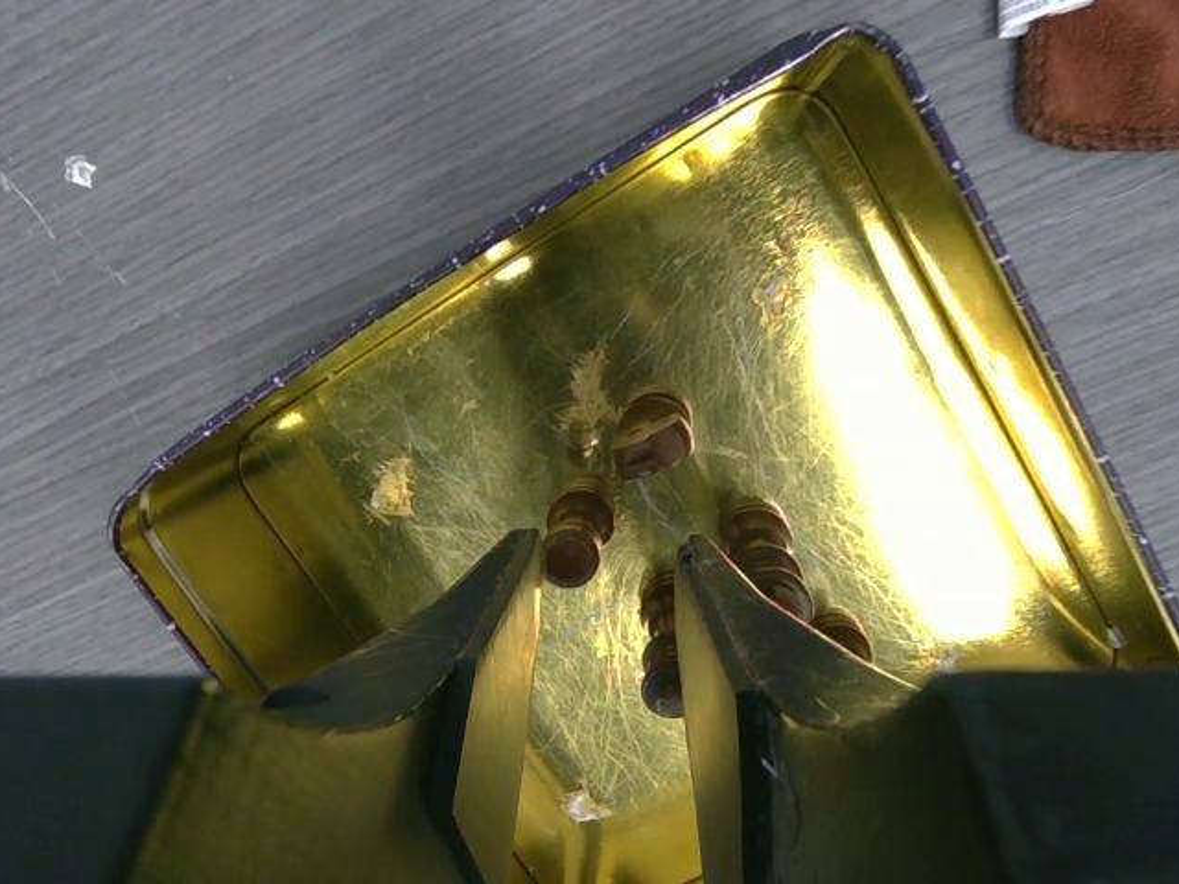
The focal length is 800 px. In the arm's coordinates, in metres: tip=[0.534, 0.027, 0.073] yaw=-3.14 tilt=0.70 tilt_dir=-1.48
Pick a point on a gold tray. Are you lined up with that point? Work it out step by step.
Gold tray: at (761, 267)
Spot straight below the gripper: (620, 489)
Gap right in the image ≈ 0.033 m
Gap up in the image ≈ 0.054 m
Image right, in the arm's axes = (cos(yaw), sin(yaw)) = (cos(-3.14), sin(-3.14)) = (-1.000, -0.002)
Image up, in the arm's axes = (-sin(yaw), cos(yaw)) = (0.002, -1.000)
Move = gap right × image right + gap up × image up = 0.033 × (-1.000, -0.002) + 0.054 × (0.002, -1.000) = (-0.033, -0.054) m
Goal = tip + move = (0.534, 0.027) + (-0.033, -0.054) = (0.501, -0.027) m
Length of the move = √((-0.033)² + (-0.054)²) = 0.063 m
Lined up (within 0.02 m)? 0.063 ≥ 0.02, so no
